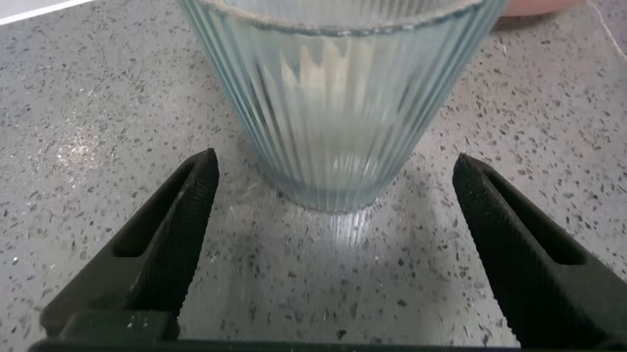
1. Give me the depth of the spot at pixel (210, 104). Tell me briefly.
18.6 cm.
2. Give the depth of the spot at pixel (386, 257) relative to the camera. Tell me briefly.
14.1 cm, roughly.
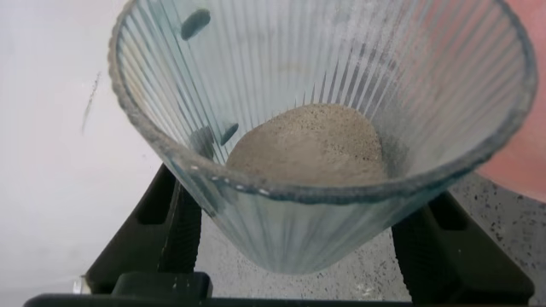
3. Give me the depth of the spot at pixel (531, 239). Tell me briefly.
16.5 cm.
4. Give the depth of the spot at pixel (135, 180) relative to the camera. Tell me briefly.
43.1 cm, roughly.
